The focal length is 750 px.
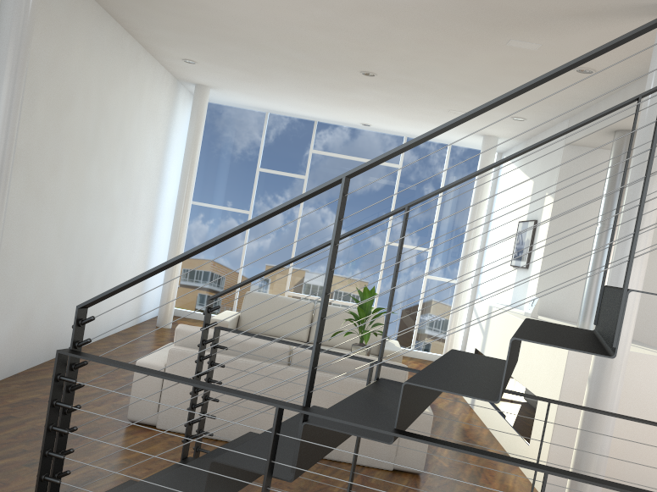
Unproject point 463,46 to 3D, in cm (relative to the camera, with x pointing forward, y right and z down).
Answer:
(449, 79, -117)

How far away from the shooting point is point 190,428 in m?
3.06

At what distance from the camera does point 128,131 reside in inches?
239

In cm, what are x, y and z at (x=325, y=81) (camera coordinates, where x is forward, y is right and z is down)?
(618, -2, -133)

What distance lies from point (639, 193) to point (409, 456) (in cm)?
175

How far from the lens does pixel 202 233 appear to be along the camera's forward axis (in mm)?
8443

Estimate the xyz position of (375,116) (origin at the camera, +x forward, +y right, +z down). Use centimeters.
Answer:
(740, 46, -126)

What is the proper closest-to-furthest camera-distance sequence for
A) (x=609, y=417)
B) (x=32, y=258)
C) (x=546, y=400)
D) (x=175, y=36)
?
1. (x=546, y=400)
2. (x=609, y=417)
3. (x=32, y=258)
4. (x=175, y=36)

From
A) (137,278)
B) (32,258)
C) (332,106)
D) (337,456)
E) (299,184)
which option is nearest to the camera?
(137,278)

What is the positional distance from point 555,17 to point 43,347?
373cm

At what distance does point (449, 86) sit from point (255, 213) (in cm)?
342

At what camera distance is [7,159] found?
333cm

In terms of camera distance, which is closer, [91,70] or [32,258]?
[32,258]

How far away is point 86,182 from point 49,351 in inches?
47.3

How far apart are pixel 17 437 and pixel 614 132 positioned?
4131 mm

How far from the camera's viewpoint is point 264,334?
6567 millimetres

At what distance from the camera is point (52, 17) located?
433 cm

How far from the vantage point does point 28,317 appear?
15.3ft

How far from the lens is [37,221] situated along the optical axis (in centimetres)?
458

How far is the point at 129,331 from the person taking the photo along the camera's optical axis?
6844mm

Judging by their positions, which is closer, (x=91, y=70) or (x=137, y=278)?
(x=137, y=278)

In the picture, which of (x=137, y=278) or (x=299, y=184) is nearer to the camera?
(x=137, y=278)

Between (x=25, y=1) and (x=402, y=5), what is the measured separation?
5.94 feet
